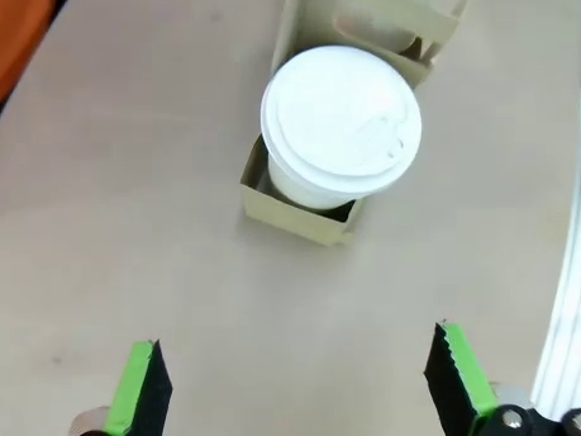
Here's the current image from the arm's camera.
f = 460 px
Figure out whether the carrier at <356, 15> or the spot at pixel <146, 31> is nearer the camera. the carrier at <356, 15>
Check whether the distance from the camera to the spot at pixel <322, 96> exceeds 0.5 meters. (yes/no) no
Please tell me the depth of the spot at pixel <417, 306> as seen from the camera. 0.398 meters
